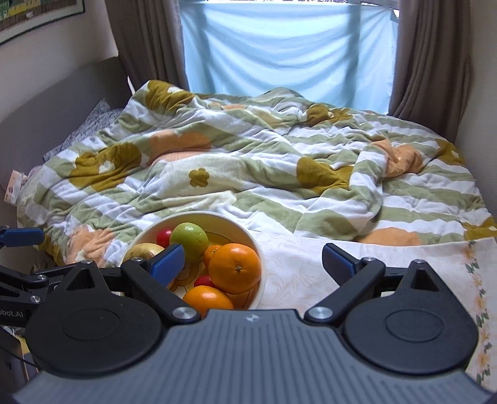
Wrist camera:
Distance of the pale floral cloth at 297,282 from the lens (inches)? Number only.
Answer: 10.8
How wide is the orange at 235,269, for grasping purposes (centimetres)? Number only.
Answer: 5.5
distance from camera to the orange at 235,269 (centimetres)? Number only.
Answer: 22.4
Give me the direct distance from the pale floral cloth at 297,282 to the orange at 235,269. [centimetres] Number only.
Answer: 9.7
